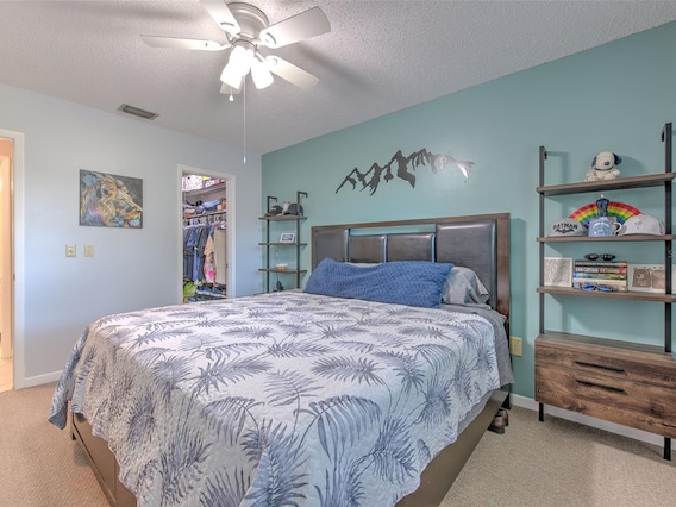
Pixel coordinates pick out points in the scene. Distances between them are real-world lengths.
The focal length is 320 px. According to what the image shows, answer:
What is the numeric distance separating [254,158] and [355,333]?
3.51m

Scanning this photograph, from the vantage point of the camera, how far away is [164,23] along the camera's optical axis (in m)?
1.88

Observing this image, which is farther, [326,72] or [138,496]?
[326,72]

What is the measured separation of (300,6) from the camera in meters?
1.77

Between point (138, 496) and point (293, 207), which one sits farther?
point (293, 207)

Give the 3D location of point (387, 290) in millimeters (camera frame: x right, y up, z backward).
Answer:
(376, -289, -2493)

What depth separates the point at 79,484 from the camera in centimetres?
154

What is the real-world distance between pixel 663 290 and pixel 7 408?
14.3 ft

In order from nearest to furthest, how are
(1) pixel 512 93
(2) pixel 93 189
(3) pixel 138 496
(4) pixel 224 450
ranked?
(4) pixel 224 450 → (3) pixel 138 496 → (1) pixel 512 93 → (2) pixel 93 189

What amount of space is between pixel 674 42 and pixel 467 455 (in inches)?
104

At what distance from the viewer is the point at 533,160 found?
239cm

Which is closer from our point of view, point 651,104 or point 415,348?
point 415,348

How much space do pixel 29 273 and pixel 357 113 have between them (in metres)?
3.22

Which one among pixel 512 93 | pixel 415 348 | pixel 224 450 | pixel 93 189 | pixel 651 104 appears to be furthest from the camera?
pixel 93 189

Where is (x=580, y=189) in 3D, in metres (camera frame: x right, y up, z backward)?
(1.55, 0.41, -2.12)

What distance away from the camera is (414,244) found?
2855 millimetres

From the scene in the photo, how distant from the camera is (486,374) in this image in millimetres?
1782

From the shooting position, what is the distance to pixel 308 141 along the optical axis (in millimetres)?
3869

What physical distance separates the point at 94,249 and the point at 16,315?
30.6 inches

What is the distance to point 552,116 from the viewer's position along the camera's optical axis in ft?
7.62

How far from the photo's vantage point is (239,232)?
418 cm

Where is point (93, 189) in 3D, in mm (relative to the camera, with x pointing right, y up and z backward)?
(-2323, 603, -2999)

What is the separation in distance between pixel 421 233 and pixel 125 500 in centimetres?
251
